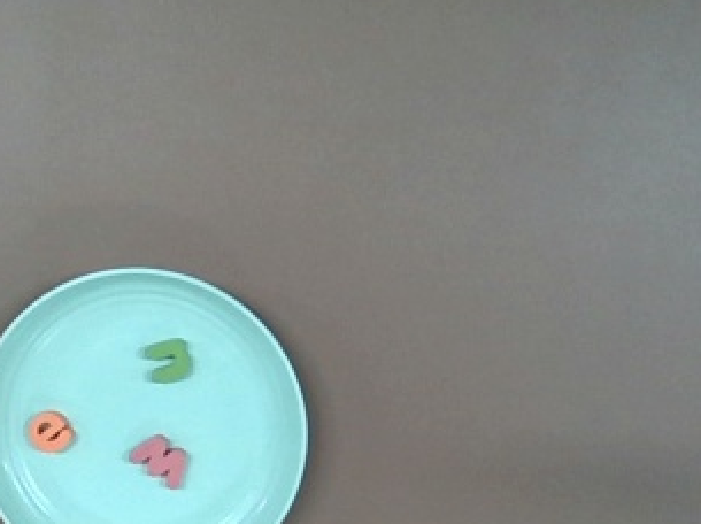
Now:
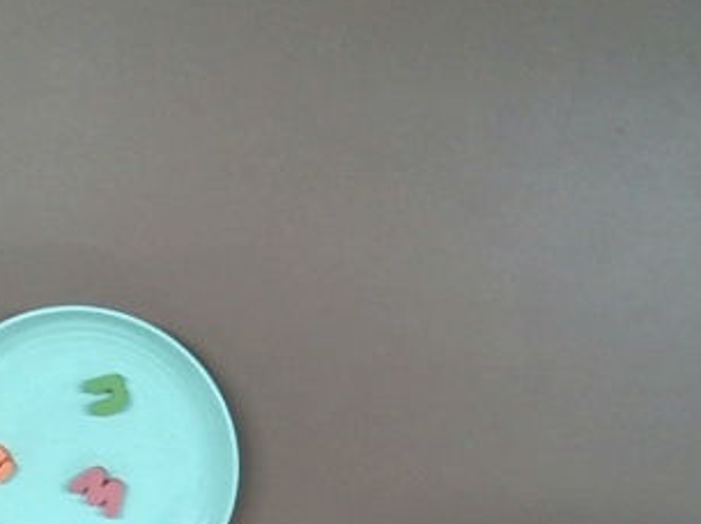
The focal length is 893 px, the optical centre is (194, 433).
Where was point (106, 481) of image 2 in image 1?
[168, 450]
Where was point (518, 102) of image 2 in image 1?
[617, 38]
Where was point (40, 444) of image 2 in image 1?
[100, 412]
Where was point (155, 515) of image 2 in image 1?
[218, 486]
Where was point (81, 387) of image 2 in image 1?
[142, 352]
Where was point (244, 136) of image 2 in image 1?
[315, 83]
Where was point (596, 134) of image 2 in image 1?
out of view
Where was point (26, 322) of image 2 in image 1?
[85, 285]
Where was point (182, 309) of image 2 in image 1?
[248, 270]
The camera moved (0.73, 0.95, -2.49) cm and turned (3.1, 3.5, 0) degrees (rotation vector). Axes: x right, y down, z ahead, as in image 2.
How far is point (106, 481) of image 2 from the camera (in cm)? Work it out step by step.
Match in image 1: (168, 450)
Lens distortion: small
Corrected for the turn = (168, 450) rotated by (-3.1, -3.5, 0) degrees = (113, 499)
Shift in y = 499 - 481 = 18 px
Pixels from centre = 499 - 433 = 66 px
Depth = (focal length × move down - pixels from centre × move ahead) / shift = (893 × 0.95 - 66 × (-2.49)) / 18 = (848.35 - (-164.34)) / 18 = 1012.69 / 18 = 56.3 cm
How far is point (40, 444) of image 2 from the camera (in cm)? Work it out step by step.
Match in image 1: (100, 412)
Lens distortion: small
Corrected for the turn = (100, 412) rotated by (-3.1, -3.5, 0) degrees = (44, 460)
Shift in y = 460 - 444 = 16 px
Pixels from centre = 460 - 433 = 27 px
Depth = (focal length × move down - pixels from centre × move ahead) / shift = (893 × 0.95 - 27 × (-2.49)) / 16 = (848.35 - (-67.23)) / 16 = 915.58 / 16 = 57.2 cm
